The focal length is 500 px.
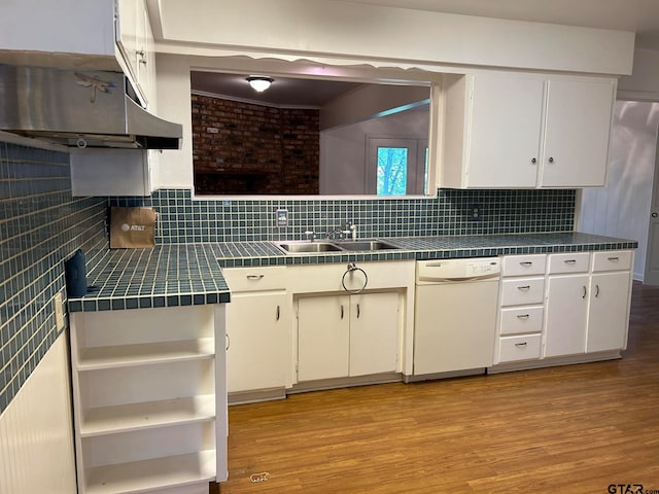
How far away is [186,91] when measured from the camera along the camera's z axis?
3137mm

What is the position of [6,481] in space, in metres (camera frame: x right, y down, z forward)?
(-0.76, 0.55, 1.17)

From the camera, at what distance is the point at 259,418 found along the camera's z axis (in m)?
2.83

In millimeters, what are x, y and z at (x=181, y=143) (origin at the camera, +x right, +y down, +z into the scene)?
(-889, -623, 3004)

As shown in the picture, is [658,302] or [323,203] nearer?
[323,203]

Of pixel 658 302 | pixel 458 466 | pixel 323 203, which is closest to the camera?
pixel 458 466

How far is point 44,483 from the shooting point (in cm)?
151

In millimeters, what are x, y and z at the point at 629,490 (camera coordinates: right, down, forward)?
(1334, 1082, 2219)

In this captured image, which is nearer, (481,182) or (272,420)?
(272,420)

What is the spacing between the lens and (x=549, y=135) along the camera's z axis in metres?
3.59

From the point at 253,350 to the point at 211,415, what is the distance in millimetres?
852

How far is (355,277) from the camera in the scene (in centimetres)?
304

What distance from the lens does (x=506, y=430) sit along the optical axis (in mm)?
2727

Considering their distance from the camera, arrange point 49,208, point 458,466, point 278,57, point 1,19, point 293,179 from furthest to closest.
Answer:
point 293,179, point 278,57, point 458,466, point 49,208, point 1,19

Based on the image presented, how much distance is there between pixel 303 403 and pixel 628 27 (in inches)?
133

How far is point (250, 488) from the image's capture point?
2211 mm

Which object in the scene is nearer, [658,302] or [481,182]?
[481,182]

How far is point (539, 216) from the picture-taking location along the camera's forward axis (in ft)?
13.4

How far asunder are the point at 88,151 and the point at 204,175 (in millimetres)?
3981

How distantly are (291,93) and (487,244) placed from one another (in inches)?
143

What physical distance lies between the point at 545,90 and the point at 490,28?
2.01ft

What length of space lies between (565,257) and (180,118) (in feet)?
9.04

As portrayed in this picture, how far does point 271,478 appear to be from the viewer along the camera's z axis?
2289 mm
